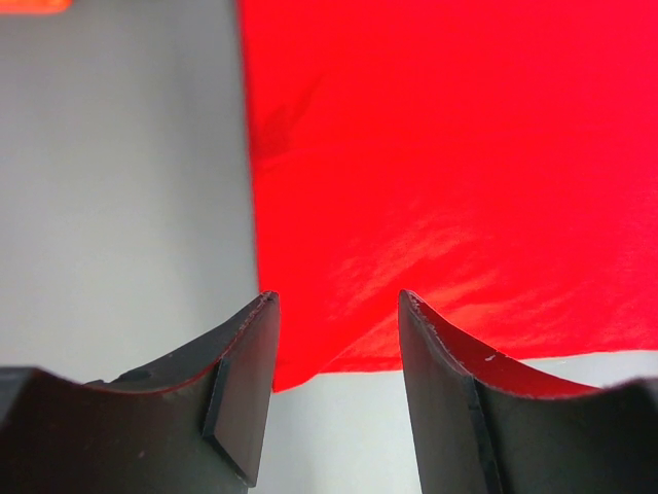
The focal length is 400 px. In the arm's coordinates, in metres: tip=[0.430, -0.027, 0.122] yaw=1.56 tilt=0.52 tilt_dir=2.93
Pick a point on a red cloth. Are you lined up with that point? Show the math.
Red cloth: pixel (455, 151)
Where the gripper would land: (319, 219)
Gap right in the image ≈ 0.081 m
Gap up in the image ≈ 0.039 m
Image right, in the arm's axes = (cos(yaw), sin(yaw)) = (cos(1.56), sin(1.56)) = (0.011, 1.000)
Image up, in the arm's axes = (-sin(yaw), cos(yaw)) = (-1.000, 0.011)
Move = gap right × image right + gap up × image up = 0.081 × (0.011, 1.000) + 0.039 × (-1.000, 0.011) = (-0.038, 0.081) m
Goal = tip + move = (0.430, -0.027) + (-0.038, 0.081) = (0.392, 0.054) m
Length of the move = √((-0.038)² + 0.081²) = 0.089 m
Lined up (within 0.02 m)? 0.089 ≥ 0.02, so no
